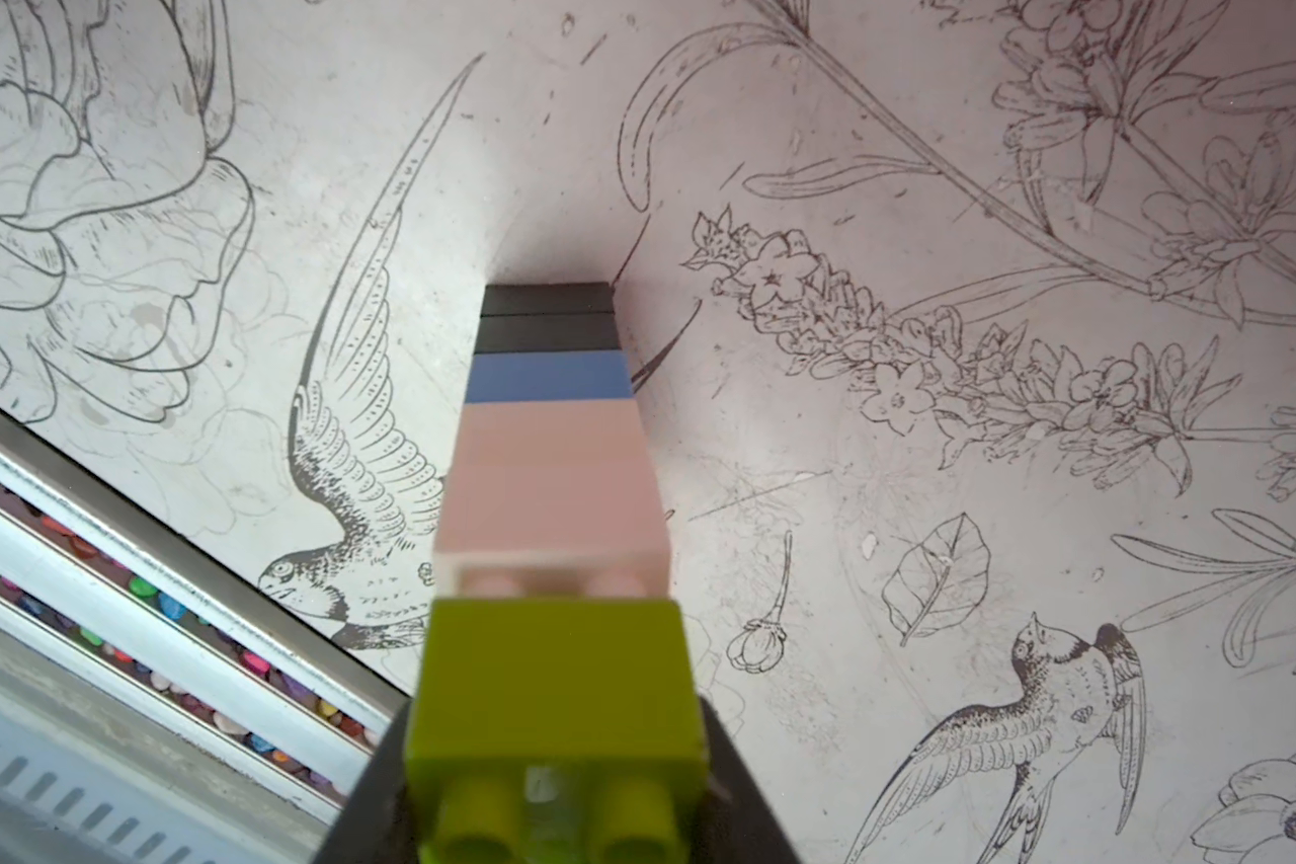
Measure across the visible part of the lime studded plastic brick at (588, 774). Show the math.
Physical size ≈ 2.9 cm
Edge pixels: (406, 771), (704, 777)
Size in pixels = sqrt((704 - 406)^2 + (777 - 771)^2) = 298 px
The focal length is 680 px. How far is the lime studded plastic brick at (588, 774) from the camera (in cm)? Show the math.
Depth = focal length * physical size / size in pixels = 680 * 2.9 / 298 = 6.6 cm
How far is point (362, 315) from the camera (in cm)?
17.8
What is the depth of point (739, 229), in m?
0.170
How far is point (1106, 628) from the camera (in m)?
0.224
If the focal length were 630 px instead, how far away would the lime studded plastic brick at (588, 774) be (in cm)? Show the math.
Depth = focal length * physical size / size in pixels = 630 * 2.9 / 298 = 6.1 cm
